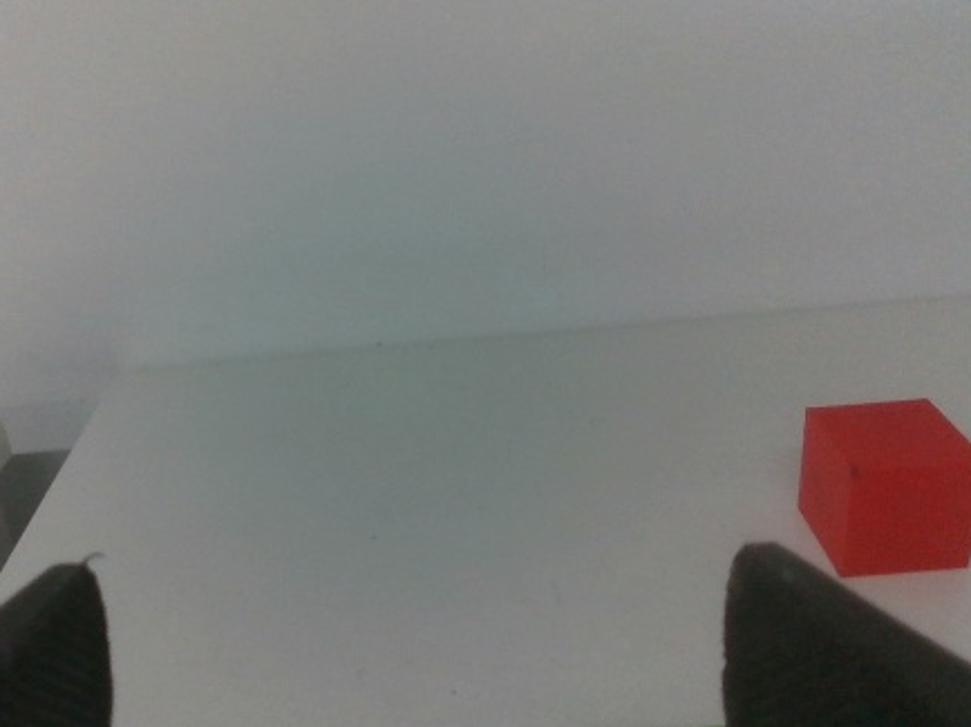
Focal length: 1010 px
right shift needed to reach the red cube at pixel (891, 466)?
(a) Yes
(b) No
a
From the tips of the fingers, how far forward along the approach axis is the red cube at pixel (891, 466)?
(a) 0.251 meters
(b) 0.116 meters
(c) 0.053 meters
a
